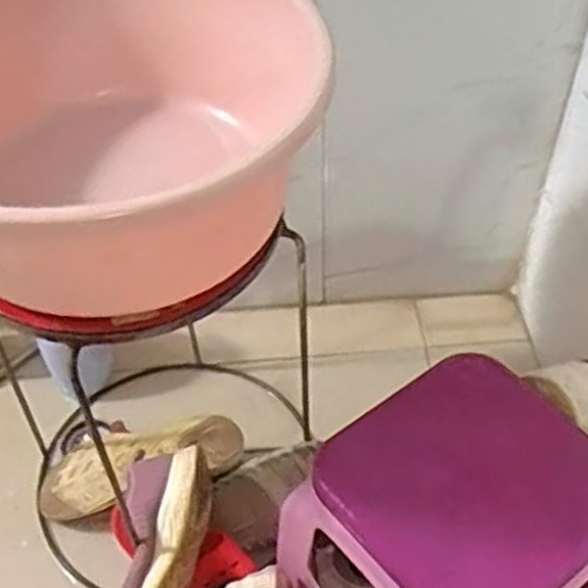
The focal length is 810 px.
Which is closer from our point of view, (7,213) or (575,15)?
(7,213)

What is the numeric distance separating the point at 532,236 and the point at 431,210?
14.9 cm

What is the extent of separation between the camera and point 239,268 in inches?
24.75

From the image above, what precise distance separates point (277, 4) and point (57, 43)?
0.195 meters

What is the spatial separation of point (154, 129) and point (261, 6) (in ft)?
0.459

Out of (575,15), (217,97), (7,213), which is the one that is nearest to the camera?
(7,213)

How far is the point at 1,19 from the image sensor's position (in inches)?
27.46

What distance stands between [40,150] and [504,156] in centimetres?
57.2

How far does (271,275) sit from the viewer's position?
1.149m

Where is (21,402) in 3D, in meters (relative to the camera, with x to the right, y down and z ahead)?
(-0.360, 0.147, 1.079)

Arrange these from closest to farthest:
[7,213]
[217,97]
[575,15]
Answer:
[7,213] → [217,97] → [575,15]

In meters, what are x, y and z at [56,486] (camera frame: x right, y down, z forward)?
(-0.285, 0.234, 0.967)

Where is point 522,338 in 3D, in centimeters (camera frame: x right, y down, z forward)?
(32.7, 6.7, 114.8)

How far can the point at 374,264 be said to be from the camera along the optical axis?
1146 millimetres

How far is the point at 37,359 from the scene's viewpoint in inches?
45.30

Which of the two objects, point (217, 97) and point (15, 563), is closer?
point (217, 97)

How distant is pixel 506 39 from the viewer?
926mm

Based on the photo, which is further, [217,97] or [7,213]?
[217,97]

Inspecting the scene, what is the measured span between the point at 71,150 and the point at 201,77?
0.451 feet

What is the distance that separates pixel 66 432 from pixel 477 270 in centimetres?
60.6

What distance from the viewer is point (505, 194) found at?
107.8 centimetres

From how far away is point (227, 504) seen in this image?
0.950m

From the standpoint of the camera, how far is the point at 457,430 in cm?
74.3
